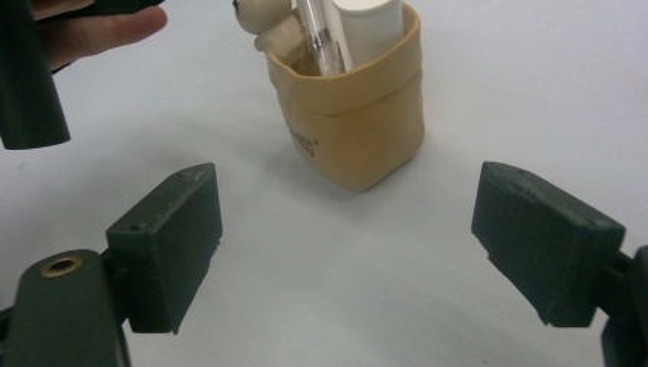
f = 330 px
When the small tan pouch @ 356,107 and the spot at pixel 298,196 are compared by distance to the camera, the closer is the small tan pouch @ 356,107.
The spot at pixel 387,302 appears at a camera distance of 14.7 cm.
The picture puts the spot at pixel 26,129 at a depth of 16.4 cm.
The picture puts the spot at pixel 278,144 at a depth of 22.9 cm.
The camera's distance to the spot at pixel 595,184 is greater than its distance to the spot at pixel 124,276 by 9.2 cm.
